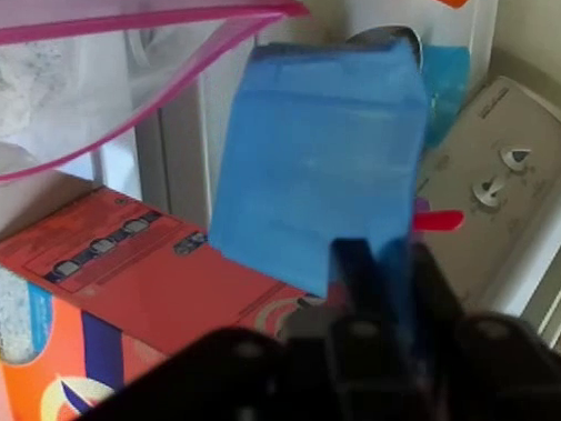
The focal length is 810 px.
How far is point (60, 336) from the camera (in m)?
0.442
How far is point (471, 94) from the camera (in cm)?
113.8
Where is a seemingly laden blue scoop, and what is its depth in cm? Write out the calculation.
Pixel: (327, 151)
Edge pixels: (300, 289), (343, 42)
Apparent size = sqrt((343 - 300)**2 + (289 - 42)**2) = 251 px
True size ~ 5.7 cm
Depth = focal length * true size / apparent size = 810 * 5.7 / 251 = 18.4 cm
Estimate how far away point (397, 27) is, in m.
0.840
